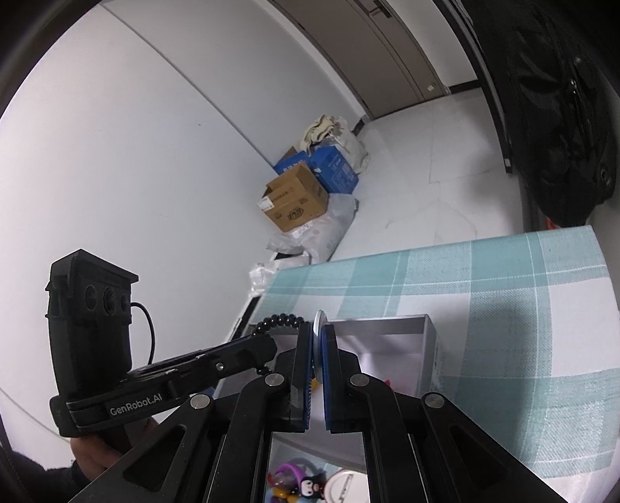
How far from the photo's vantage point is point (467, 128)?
1.084m

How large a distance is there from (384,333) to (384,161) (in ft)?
4.761

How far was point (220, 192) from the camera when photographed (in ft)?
3.548

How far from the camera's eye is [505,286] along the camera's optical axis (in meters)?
0.152

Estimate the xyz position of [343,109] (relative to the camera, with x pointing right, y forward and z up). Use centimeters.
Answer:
(30.4, 198.2, 134.4)

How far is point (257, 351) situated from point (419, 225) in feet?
2.884

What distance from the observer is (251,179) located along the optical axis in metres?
1.211

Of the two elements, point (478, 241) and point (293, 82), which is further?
point (293, 82)

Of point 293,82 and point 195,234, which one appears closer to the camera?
point 195,234

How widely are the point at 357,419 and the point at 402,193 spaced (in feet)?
3.747

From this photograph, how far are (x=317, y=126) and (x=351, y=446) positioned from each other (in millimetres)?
1422

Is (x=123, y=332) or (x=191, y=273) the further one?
(x=191, y=273)

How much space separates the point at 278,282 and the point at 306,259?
74.5cm

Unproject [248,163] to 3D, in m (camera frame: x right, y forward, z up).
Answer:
(-0.326, 1.205, 0.470)

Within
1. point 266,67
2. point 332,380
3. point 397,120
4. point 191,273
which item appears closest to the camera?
point 332,380

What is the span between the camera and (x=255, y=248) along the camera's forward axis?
118.8 cm

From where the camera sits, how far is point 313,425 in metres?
0.176

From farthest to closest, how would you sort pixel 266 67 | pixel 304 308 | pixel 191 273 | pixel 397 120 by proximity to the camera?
1. pixel 397 120
2. pixel 266 67
3. pixel 191 273
4. pixel 304 308

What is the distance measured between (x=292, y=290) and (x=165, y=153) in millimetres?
971

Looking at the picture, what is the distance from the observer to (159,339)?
79.6 cm

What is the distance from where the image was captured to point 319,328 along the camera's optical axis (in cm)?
11.5

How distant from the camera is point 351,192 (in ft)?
4.424

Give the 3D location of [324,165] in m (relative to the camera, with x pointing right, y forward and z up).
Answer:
(0.073, 1.208, 0.452)
